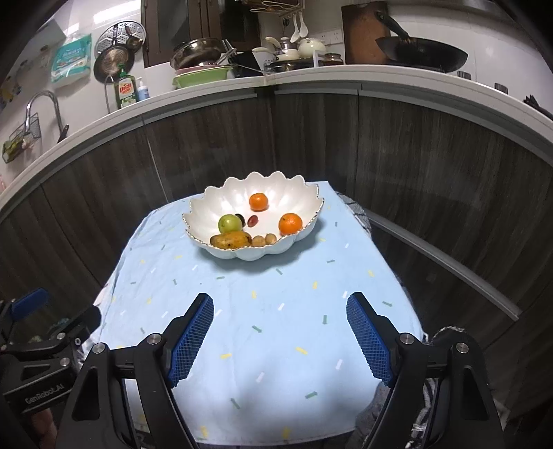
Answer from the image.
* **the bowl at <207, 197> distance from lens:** 0.478 metres
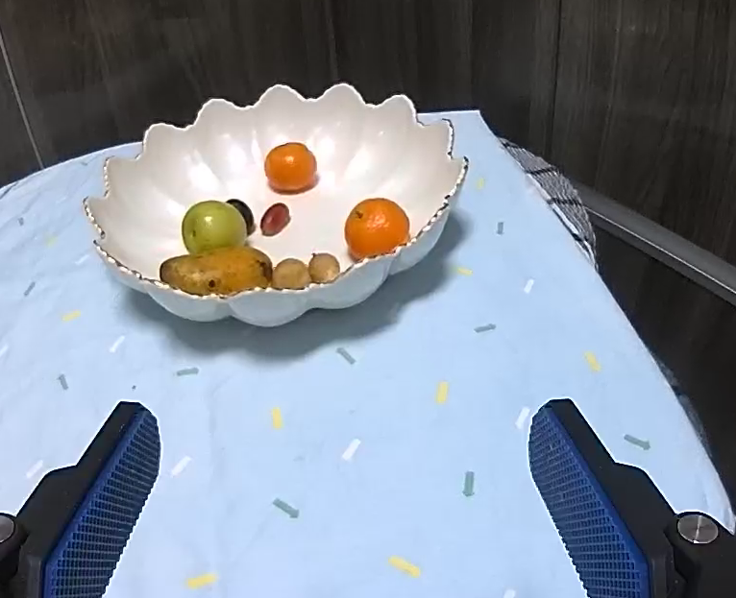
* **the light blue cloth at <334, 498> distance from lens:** 0.293 metres
